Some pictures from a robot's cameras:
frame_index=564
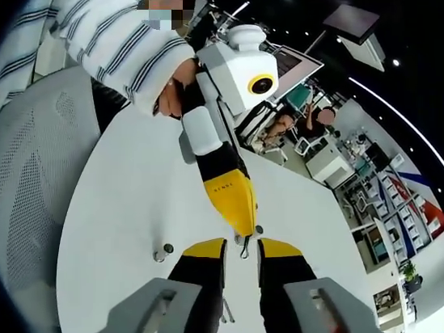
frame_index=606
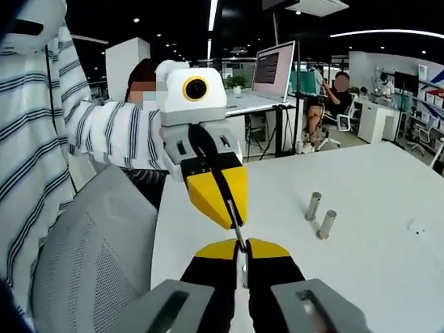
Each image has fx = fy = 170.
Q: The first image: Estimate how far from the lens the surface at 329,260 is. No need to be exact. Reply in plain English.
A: The range from the camera to the surface at 329,260 is 45 cm.
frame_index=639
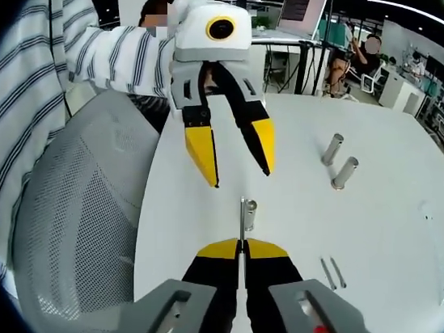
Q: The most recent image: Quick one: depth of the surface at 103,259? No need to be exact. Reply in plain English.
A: The surface at 103,259 has a depth from the camera of 18 cm.
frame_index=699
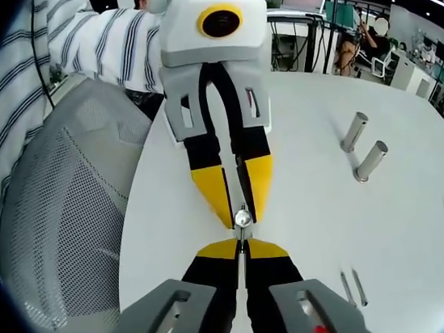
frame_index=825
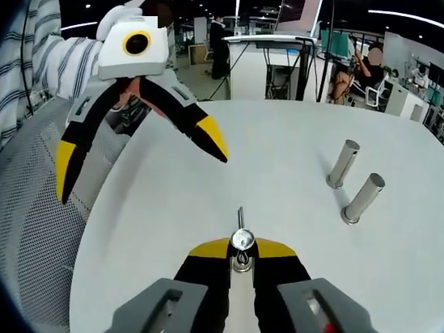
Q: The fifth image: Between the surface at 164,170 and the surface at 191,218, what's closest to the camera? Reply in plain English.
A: Of the surface at 191,218 and the surface at 164,170, the one nearer the lens is the surface at 191,218.
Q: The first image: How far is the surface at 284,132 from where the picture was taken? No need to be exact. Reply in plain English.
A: Seen from the camera, the surface at 284,132 lies at a depth of 224 cm.
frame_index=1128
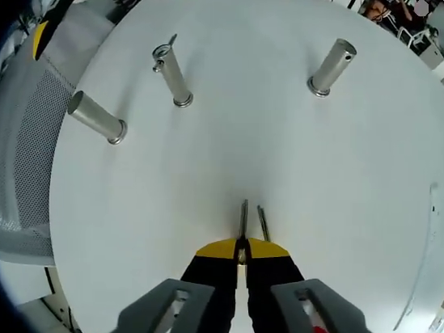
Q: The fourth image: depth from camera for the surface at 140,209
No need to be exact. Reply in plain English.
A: Looking through the camera, the surface at 140,209 is about 20 cm away.
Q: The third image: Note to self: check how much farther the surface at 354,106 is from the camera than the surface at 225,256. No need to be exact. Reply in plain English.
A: From the viewpoint, the surface at 354,106 is farther than the surface at 225,256 by approximately 35 cm.
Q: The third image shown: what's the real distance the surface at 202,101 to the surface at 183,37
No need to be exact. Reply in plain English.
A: The surface at 202,101 and the surface at 183,37 are 7 cm apart.
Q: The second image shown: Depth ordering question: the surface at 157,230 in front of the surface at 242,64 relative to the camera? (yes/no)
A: Yes.
